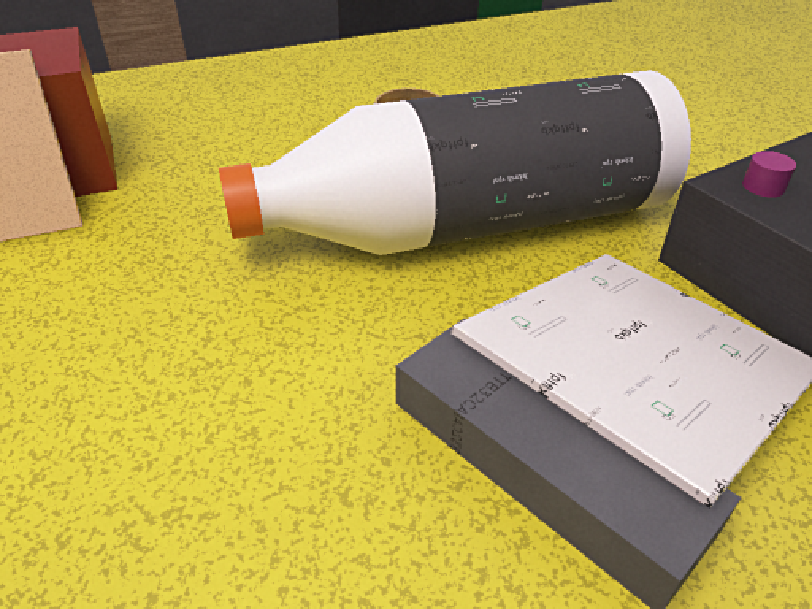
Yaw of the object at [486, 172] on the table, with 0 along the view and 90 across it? 72°
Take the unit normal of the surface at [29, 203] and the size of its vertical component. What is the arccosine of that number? 66°
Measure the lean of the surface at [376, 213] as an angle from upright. 6°
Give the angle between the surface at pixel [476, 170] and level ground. 62°
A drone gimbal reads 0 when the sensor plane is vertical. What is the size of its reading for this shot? 41°
